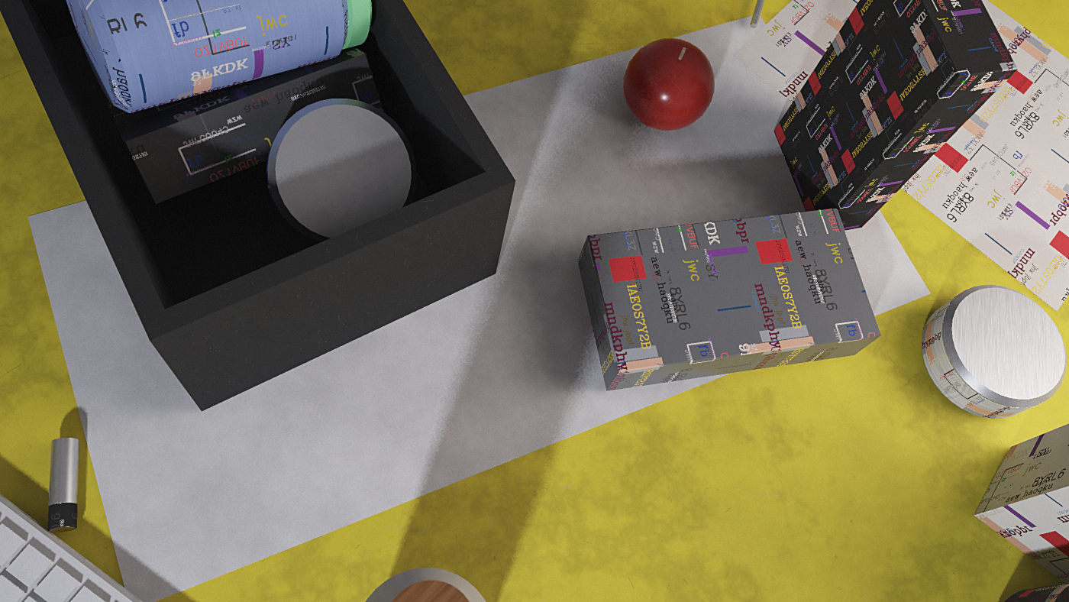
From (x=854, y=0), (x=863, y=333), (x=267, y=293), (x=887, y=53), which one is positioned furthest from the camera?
(x=854, y=0)

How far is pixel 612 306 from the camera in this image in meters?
0.558

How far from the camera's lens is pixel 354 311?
0.529 m

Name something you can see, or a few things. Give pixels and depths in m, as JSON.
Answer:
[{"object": "can", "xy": [993, 352], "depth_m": 0.585}]

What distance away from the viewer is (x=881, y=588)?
1.807 ft

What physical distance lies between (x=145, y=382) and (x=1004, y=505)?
51.9 centimetres

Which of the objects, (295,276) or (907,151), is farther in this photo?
(907,151)

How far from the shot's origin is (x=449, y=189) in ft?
1.582

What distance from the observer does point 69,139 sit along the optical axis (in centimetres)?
46.5

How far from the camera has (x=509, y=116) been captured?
649mm

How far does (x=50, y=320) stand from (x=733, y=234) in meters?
0.426

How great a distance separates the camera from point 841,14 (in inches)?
28.62

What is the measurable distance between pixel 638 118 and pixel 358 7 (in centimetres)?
21.6

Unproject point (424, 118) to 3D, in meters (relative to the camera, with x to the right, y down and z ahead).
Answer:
(-0.067, -0.110, 0.549)

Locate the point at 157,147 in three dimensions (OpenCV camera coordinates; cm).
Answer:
(-21.3, -8.6, 51.4)

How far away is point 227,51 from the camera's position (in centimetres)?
48.4

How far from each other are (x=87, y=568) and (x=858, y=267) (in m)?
0.517

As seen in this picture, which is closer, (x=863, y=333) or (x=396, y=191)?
(x=396, y=191)
